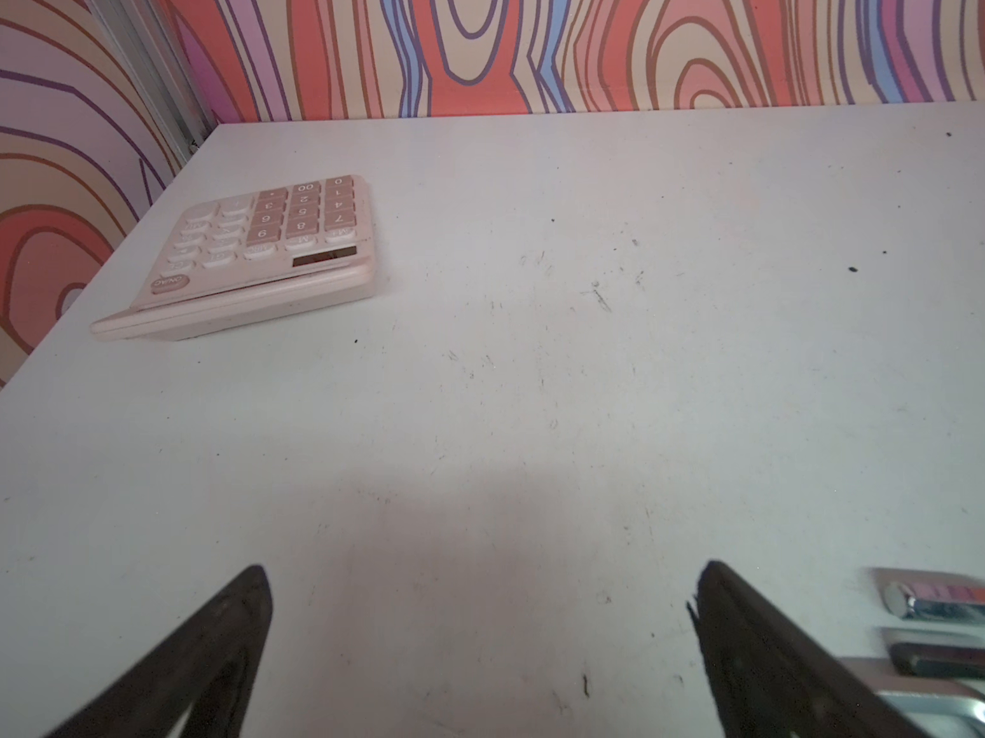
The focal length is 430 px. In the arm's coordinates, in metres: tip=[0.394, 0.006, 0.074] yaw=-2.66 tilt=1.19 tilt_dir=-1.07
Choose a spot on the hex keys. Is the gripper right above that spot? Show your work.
Hex keys: at (975, 662)
Where the gripper would land: (483, 650)
Error right in the picture ≈ 0.149 m
Error up in the picture ≈ -0.006 m
Picture right, in the arm's axes = (cos(yaw), sin(yaw)) = (cos(-2.66), sin(-2.66)) = (-0.886, -0.463)
Picture up, in the arm's axes = (-sin(yaw), cos(yaw)) = (0.463, -0.886)
Move = error right × picture right + error up × picture up = 0.149 × (-0.886, -0.463) + (-0.006) × (0.463, -0.886) = (-0.135, -0.064) m
New position = tip + move = (0.394, 0.006) + (-0.135, -0.064) = (0.259, -0.058) m
Distance to move = √((-0.135)² + (-0.064)²) = 0.149 m
Lined up (within 0.02 m)? 0.149 ≥ 0.02, so no
